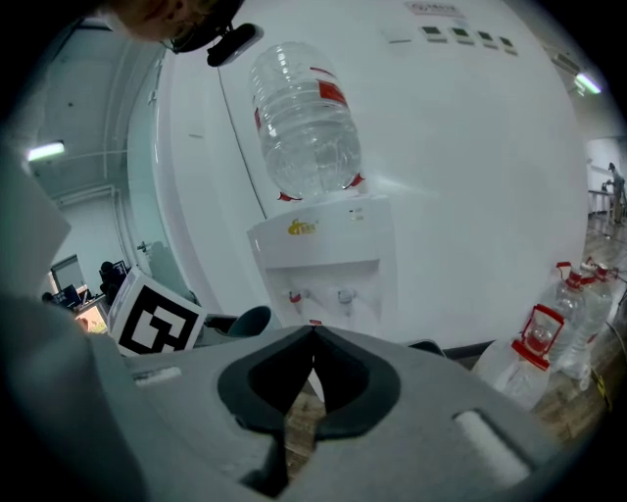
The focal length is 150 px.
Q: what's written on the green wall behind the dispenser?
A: the wall is white, not green
Q: What's the z-distance of the dispenser @ (318, 256) from the camera? Answer in a sentence.
A: The dispenser @ (318, 256) sits about 26.4 centimeters away.
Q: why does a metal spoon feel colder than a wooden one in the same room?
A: metal conducts heat away from your hand faster than wood does.
Q: Determine the additional camera distance of the cup @ (247, 323) over the point at (192, 309). Tell me briefly.
A: About 12.7 centimeters further away.
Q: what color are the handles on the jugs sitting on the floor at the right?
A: red
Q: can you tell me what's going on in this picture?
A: a gripper is facing a water dispenser with a big clear bottle on top, with more plastic jugs on the floor to the right and a black and white square marker on the left.
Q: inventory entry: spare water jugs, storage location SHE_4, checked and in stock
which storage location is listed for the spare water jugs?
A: SHE_4
Q: Please tell me whether the point at (412, 165) or the point at (196, 214) is farther from the camera. Answer in a sentence.
A: The farther one is the point at (196, 214).
